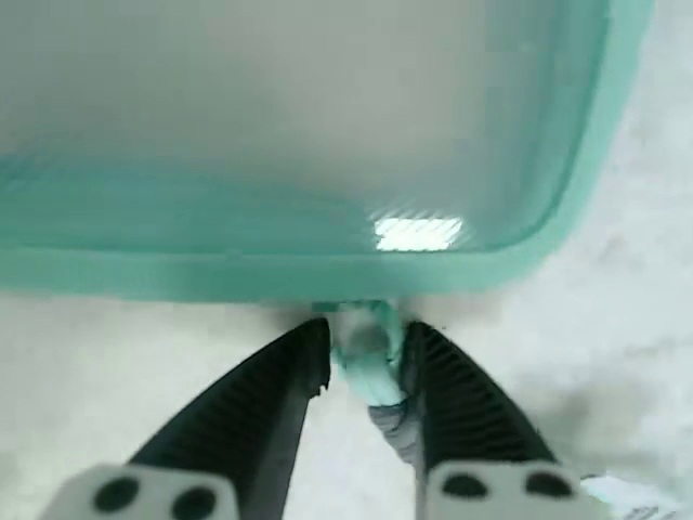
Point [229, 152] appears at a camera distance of 0.12 metres.
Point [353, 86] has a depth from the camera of 0.11 metres.
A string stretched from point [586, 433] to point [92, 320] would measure 0.15 metres.
